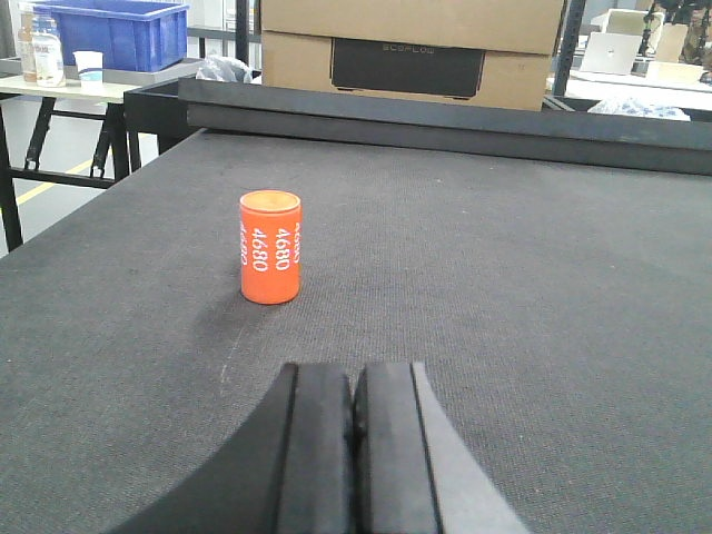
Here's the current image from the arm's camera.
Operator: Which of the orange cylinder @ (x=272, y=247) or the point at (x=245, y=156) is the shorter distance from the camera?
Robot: The orange cylinder @ (x=272, y=247)
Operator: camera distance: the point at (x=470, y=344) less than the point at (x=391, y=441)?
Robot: Nope
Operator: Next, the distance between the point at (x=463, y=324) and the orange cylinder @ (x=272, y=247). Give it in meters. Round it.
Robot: 0.16 meters
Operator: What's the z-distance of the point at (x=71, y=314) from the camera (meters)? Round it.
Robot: 0.40 meters
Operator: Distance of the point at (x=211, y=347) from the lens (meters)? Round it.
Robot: 0.37 meters
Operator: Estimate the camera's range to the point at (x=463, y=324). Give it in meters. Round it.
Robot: 0.43 meters
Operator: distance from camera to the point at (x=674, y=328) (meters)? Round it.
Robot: 0.44 meters
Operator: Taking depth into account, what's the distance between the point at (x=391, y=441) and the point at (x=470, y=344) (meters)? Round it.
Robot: 0.33 meters
